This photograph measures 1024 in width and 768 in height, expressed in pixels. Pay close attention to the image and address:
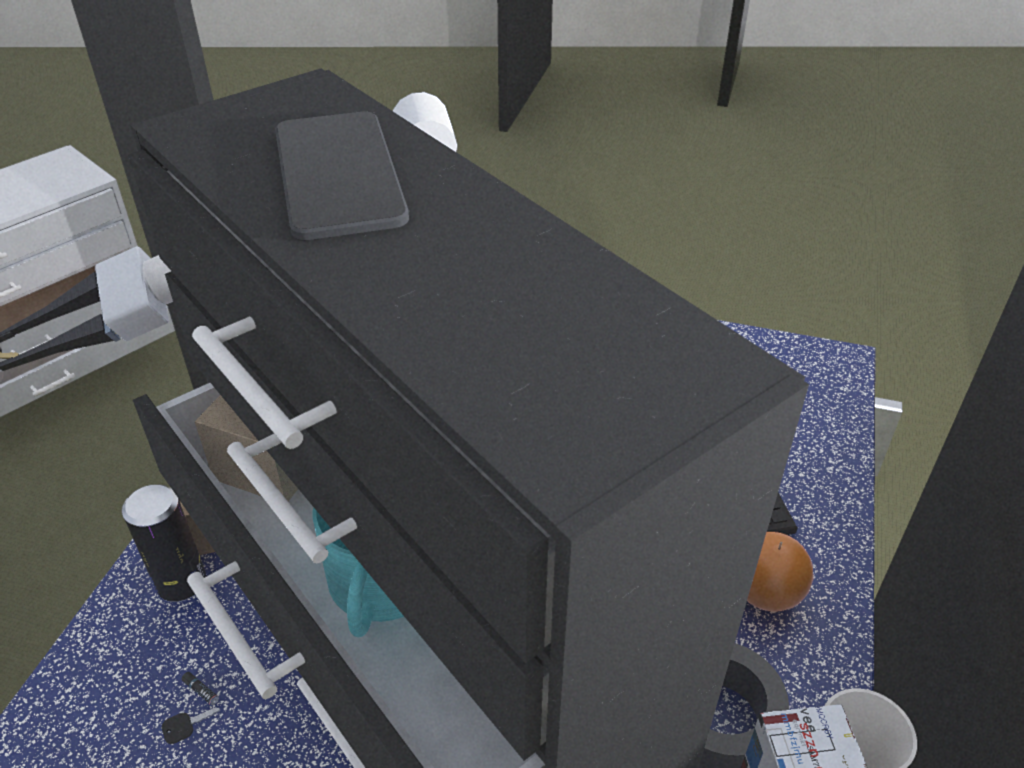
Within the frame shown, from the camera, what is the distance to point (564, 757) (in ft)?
1.701

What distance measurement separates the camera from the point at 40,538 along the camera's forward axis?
2116 mm

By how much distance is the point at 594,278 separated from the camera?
0.522 m

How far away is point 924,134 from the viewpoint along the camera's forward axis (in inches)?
140.18

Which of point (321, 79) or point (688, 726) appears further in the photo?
point (321, 79)

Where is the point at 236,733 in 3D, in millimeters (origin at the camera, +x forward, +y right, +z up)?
(873, -260, -329)

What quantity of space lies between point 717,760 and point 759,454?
466 millimetres

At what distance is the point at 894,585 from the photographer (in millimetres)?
1516

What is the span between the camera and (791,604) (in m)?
0.937

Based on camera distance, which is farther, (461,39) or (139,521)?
(461,39)

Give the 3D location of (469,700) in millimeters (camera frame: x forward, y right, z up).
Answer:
(661, -30, -226)

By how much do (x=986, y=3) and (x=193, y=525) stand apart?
430.6 centimetres

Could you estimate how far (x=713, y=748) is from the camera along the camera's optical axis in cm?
81.1

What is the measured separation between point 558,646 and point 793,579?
552 millimetres

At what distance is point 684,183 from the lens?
129.53 inches

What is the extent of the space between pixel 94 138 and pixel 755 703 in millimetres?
3465

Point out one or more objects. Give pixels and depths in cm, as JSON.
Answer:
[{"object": "key", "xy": [182, 725], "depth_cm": 87.5}, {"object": "battery", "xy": [200, 688], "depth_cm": 89.6}]

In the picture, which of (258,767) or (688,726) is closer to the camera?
(688,726)
